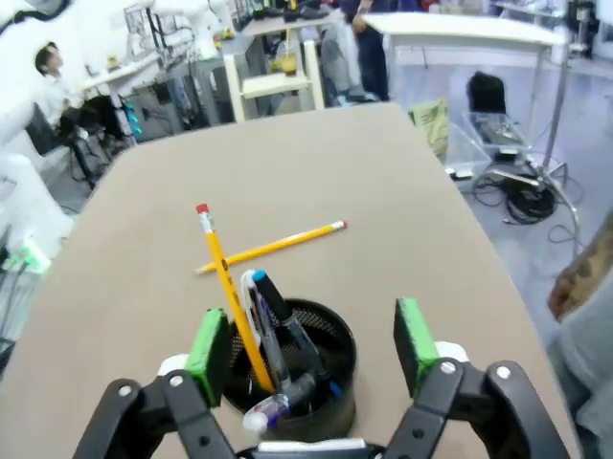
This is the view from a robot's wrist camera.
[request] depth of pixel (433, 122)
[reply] 1955mm.
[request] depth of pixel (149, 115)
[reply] 2459mm.
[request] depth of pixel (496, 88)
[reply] 2085mm.
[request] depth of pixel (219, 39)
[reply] 2092mm.
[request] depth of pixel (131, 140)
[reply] 1991mm.
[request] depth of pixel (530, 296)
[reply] 1254mm.
